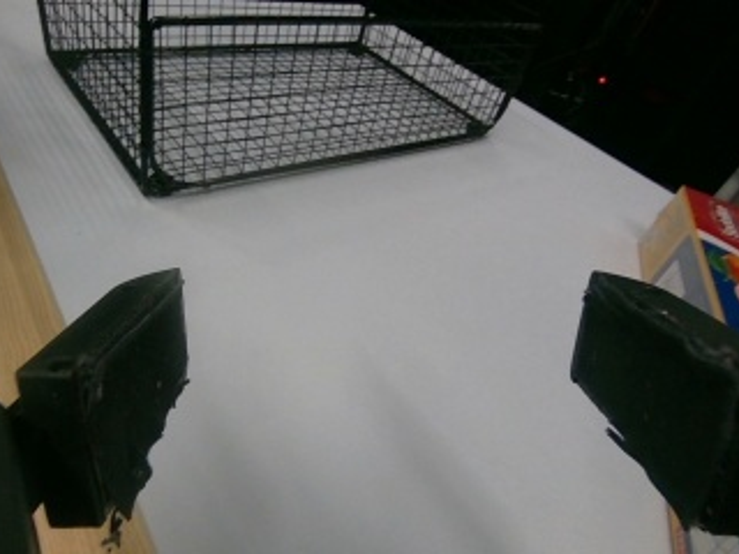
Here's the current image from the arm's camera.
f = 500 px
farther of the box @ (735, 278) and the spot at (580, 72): The spot at (580, 72)
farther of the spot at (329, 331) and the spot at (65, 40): The spot at (65, 40)
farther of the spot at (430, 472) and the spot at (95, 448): The spot at (430, 472)
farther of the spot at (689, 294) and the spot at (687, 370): The spot at (689, 294)
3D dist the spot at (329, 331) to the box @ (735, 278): 21.6 cm
